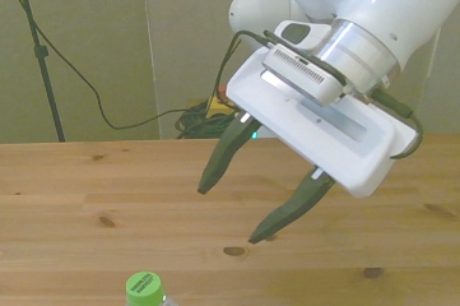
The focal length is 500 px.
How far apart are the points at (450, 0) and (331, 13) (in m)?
0.111
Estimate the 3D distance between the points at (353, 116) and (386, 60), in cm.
6.0
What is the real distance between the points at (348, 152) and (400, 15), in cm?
13.5
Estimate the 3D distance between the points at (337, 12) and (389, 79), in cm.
8.9
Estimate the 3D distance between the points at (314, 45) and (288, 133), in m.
0.088
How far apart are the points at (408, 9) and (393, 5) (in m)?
0.014
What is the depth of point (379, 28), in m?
0.458
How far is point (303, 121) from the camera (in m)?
0.487
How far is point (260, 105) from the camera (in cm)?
52.0
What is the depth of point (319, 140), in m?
0.472
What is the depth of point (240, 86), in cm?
54.2
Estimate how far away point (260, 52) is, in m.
0.535
